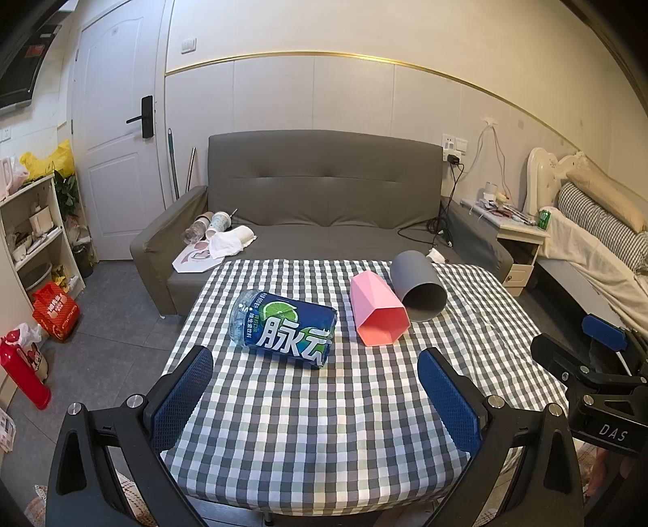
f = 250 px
Please tell me the depth of the point at 184,381 as seen from the camera. Round it. 8cm
Where along the depth axis is the point at 388,228, counting from the camera? Round it. 117cm
Please compute the straight-line distance between the point at 271,390 and the point at 483,382. Round it. 26cm
